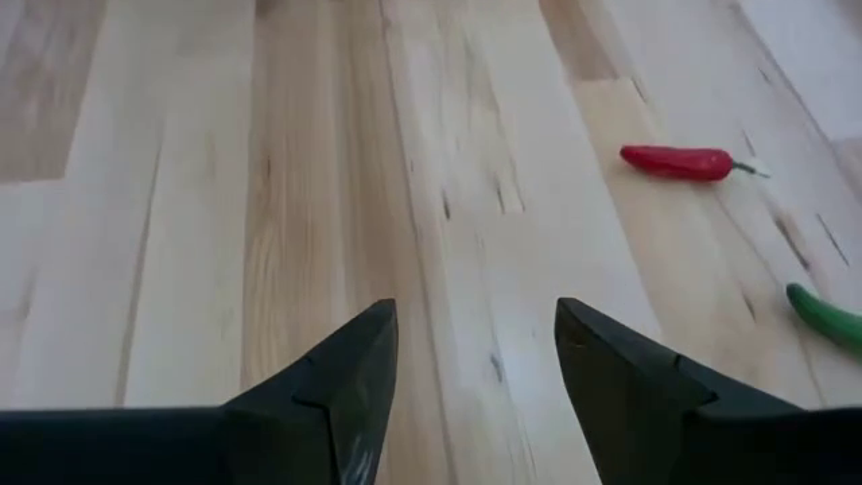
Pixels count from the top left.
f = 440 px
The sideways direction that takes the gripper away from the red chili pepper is left.
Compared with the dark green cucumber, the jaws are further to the left in the image.
